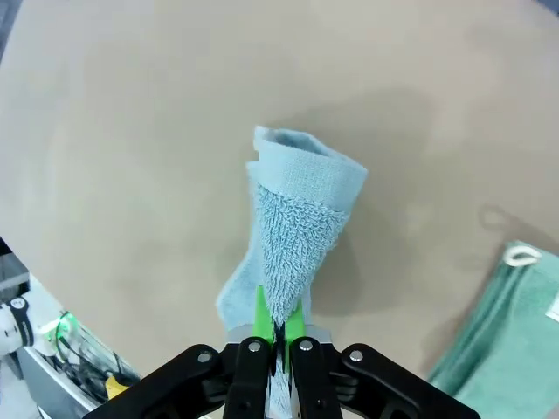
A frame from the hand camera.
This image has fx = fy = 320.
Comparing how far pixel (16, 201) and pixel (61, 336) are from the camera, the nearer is pixel (16, 201).
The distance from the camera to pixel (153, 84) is 12.3 inches.
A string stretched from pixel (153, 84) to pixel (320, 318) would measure 12.0 inches.
